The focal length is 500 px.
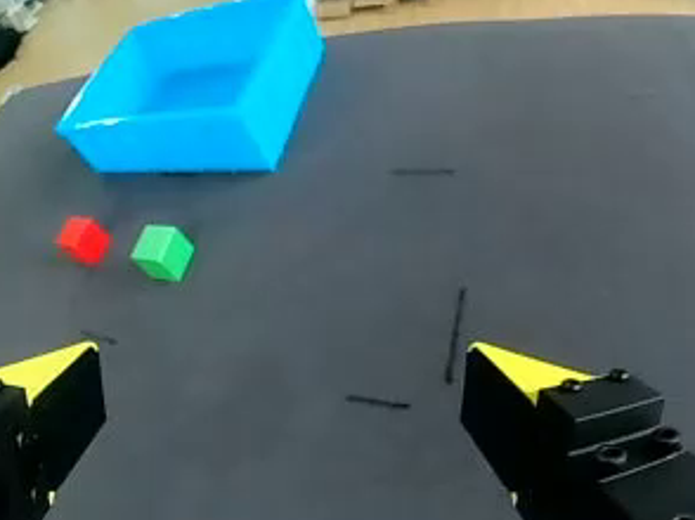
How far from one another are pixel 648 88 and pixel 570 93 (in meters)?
0.066

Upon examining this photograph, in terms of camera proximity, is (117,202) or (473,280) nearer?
(473,280)

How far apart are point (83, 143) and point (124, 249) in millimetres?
118

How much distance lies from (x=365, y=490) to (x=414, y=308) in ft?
0.361

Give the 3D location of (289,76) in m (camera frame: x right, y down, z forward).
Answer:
(-0.047, -0.151, 0.393)

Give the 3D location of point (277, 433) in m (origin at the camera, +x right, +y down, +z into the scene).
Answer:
(-0.038, 0.102, 0.278)

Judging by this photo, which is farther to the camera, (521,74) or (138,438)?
(521,74)

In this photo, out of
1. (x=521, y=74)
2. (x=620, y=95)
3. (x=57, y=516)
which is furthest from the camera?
(x=521, y=74)

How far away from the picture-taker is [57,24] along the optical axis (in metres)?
2.986

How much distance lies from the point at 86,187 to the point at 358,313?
0.338 m

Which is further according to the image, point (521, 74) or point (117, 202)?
point (117, 202)

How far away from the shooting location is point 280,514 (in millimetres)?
250

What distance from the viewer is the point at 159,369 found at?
32.4cm

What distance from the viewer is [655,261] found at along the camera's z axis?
0.257 meters

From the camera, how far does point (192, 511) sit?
0.859 ft

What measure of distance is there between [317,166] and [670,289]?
0.267m

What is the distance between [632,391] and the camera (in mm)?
84

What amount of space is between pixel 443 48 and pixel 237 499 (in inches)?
15.37

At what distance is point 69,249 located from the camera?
0.388m

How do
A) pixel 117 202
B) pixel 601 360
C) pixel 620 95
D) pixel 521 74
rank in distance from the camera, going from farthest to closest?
1. pixel 117 202
2. pixel 521 74
3. pixel 620 95
4. pixel 601 360

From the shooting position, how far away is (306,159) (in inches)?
15.36

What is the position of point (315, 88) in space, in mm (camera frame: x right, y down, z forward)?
(-28, -155, 435)

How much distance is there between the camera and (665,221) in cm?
26.6
